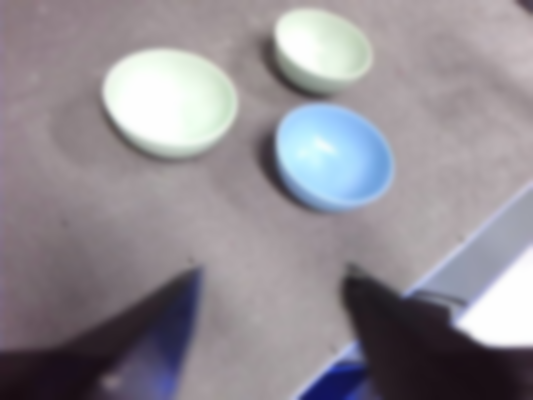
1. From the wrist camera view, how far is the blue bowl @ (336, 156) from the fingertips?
It measures 35.8 cm.
